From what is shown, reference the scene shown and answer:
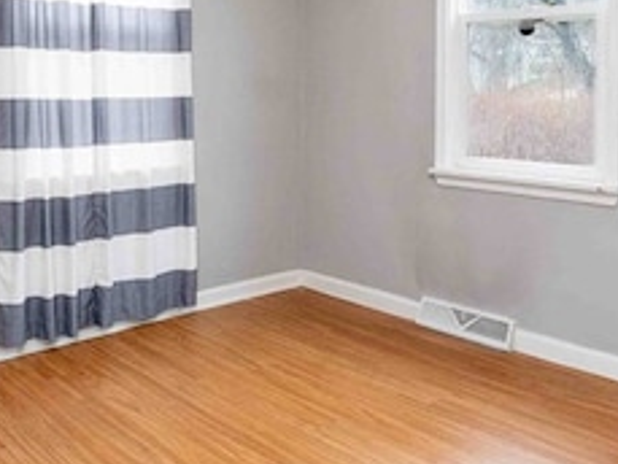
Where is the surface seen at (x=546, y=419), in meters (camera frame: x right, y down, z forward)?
(0.83, 0.65, 2.71)

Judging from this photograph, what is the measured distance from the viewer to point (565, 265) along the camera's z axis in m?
3.15

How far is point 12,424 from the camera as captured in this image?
257 cm

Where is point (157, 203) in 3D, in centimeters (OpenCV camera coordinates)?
(-76, -15, 353)

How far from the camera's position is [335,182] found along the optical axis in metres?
4.08

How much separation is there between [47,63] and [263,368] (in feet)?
5.31

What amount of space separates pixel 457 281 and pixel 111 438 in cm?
181

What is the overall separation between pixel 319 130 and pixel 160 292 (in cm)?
130

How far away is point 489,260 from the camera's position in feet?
11.2

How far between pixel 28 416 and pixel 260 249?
1.76 m

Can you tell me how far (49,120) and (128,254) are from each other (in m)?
0.77

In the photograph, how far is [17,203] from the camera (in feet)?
9.90

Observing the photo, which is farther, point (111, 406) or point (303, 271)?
point (303, 271)

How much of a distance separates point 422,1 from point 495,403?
1.90 meters

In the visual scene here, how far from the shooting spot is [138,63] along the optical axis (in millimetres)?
3342

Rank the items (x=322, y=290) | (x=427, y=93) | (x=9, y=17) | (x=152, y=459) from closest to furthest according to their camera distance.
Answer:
1. (x=152, y=459)
2. (x=9, y=17)
3. (x=427, y=93)
4. (x=322, y=290)

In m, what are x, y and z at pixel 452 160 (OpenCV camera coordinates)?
(0.68, -0.37, 3.53)

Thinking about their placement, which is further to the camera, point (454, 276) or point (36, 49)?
point (454, 276)

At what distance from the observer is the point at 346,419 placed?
267 centimetres

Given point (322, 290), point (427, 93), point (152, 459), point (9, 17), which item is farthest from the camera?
point (322, 290)

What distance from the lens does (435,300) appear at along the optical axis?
3.66 metres

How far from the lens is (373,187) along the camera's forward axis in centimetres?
389

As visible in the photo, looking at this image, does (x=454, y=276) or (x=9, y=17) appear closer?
(x=9, y=17)
